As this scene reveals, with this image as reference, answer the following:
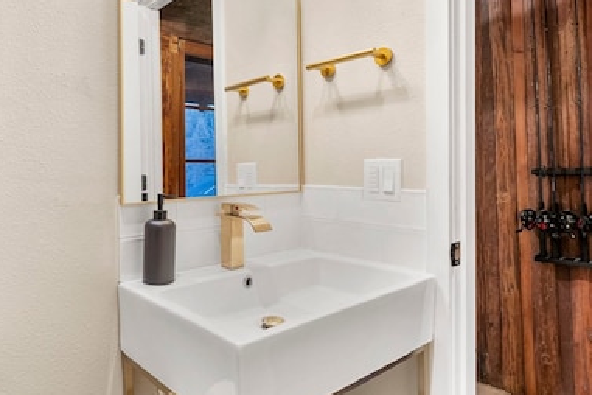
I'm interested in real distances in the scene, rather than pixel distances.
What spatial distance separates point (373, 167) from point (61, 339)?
3.08ft

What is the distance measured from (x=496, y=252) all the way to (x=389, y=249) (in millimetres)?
1505

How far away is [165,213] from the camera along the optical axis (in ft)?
3.57

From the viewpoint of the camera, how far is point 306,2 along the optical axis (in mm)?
1505

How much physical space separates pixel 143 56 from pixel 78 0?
0.65 feet

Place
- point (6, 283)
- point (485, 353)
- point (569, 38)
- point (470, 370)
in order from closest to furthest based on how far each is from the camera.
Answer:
1. point (6, 283)
2. point (470, 370)
3. point (569, 38)
4. point (485, 353)

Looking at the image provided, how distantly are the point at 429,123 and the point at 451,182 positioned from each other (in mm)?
165

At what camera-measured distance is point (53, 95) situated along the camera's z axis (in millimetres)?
948

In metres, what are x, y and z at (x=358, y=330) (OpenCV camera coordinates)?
(0.13, 0.28, 1.01)

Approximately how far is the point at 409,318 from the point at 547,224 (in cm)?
146

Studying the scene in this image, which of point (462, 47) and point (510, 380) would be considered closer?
point (462, 47)

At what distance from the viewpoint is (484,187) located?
8.50 ft

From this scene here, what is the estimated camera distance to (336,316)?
951mm

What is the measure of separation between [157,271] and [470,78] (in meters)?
0.96

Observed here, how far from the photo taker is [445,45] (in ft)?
3.90

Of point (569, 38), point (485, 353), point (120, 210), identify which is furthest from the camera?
point (485, 353)

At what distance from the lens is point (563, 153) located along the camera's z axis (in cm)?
232

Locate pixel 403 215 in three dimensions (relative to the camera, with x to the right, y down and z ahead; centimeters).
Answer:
(29, 5, 130)

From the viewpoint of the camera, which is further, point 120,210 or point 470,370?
point 470,370

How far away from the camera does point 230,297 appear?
121 cm

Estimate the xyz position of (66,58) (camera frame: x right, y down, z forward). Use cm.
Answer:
(-54, -32, 96)

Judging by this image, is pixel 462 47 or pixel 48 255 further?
pixel 462 47

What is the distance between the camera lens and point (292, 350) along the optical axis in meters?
0.87
